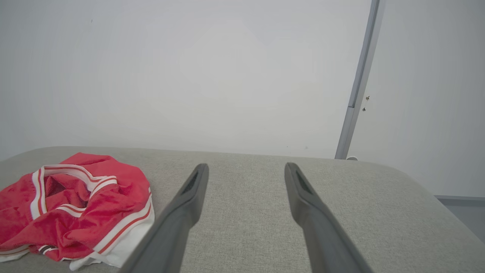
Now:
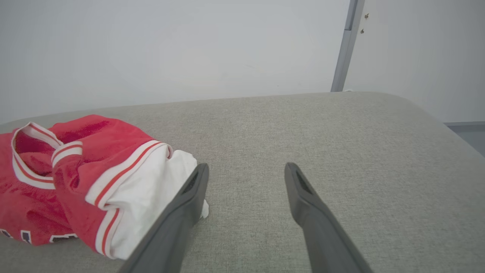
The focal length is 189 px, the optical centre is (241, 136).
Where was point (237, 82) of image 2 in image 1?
[251, 140]
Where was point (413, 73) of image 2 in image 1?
[414, 148]
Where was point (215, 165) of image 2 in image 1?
[226, 215]
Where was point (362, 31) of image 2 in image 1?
[364, 109]
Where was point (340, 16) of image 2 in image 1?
[343, 96]
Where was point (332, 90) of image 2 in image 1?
[336, 157]
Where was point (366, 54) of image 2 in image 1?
[368, 128]
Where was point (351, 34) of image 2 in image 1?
[354, 111]
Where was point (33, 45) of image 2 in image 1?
[89, 90]
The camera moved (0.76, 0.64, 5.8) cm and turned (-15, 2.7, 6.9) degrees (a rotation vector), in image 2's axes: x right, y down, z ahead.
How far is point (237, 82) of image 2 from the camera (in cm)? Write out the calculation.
Match in image 1: (251, 140)
Lens distortion: small
With the camera's turn undone = (251, 140) rotated by (15, -2.7, -6.9) degrees = (240, 89)
Disparity in y = 89 − 82 = 7 px, too small to triangulate
Depth by eye ≈ 57.4 cm
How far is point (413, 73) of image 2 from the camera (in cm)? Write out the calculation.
Match in image 1: (414, 148)
Lens distortion: too large to triangulate
Depth by eye ≈ 63.0 cm
